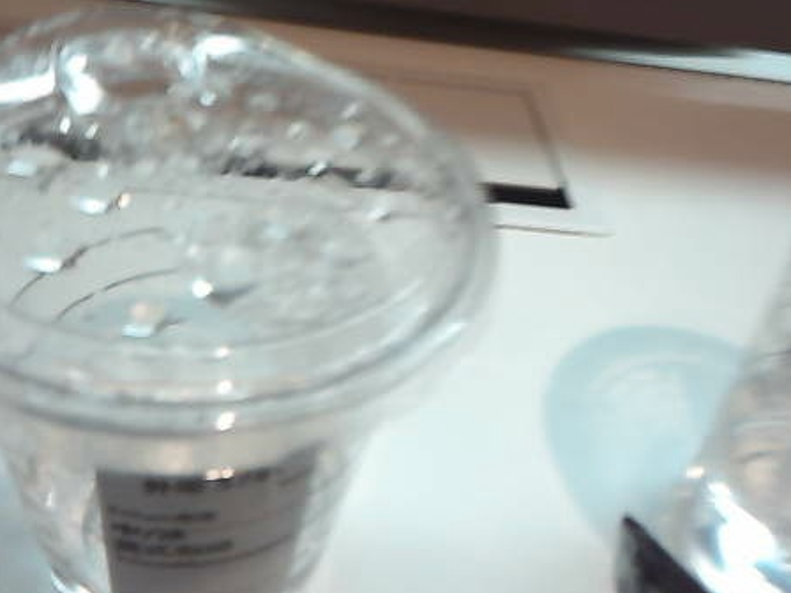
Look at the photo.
Lateral shift needed to align the end effector with the white label? Answer in metres.
left: 0.019

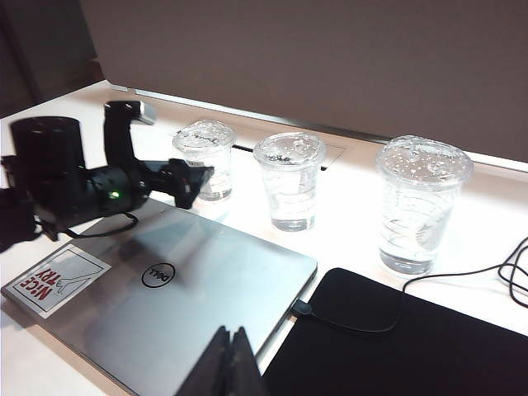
Lateral shift needed to align the end effector with the cup @ 424,172? Answer in metres.
right: 0.161

